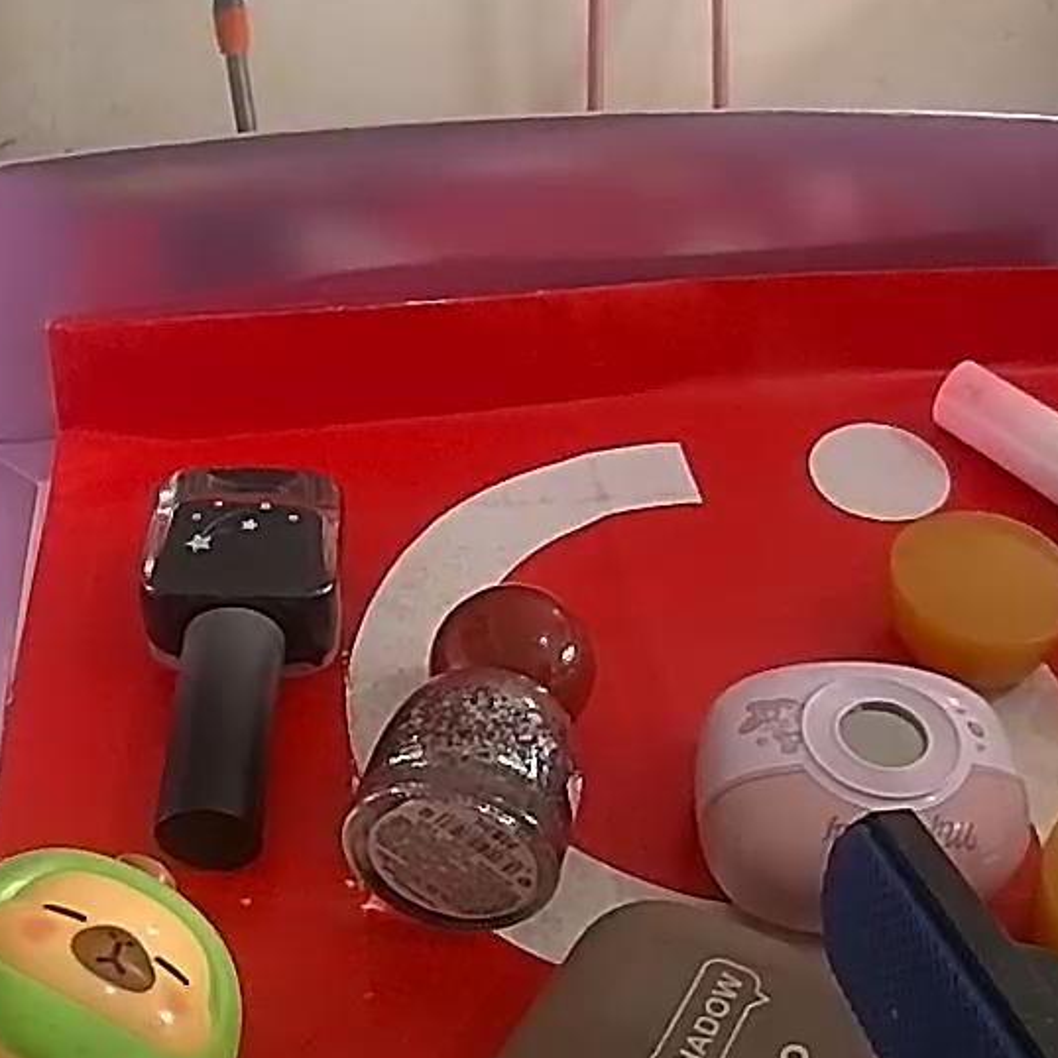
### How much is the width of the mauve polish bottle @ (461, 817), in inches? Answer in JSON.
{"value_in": 1.1}

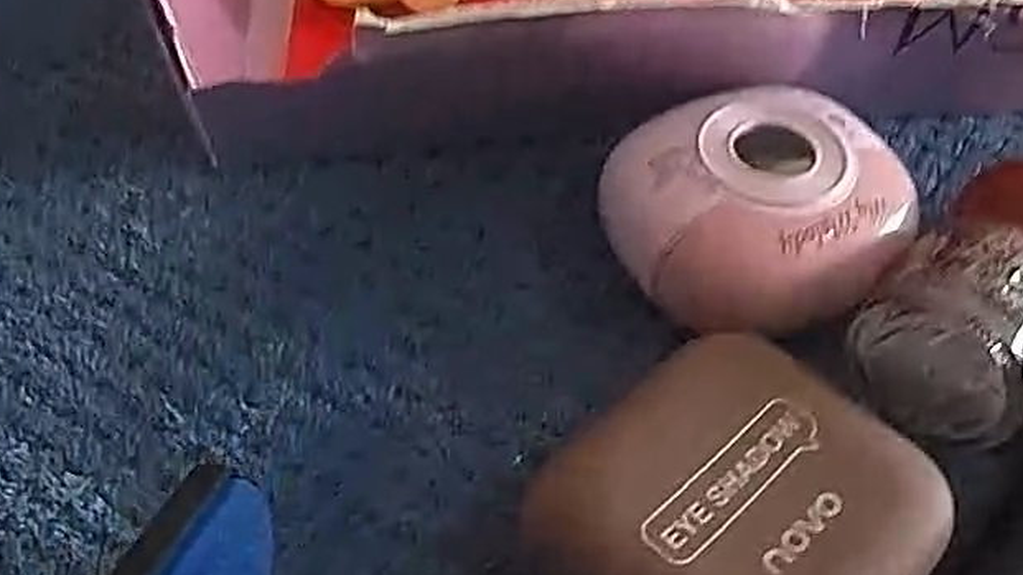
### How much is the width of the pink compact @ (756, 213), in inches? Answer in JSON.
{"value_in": 2.0}

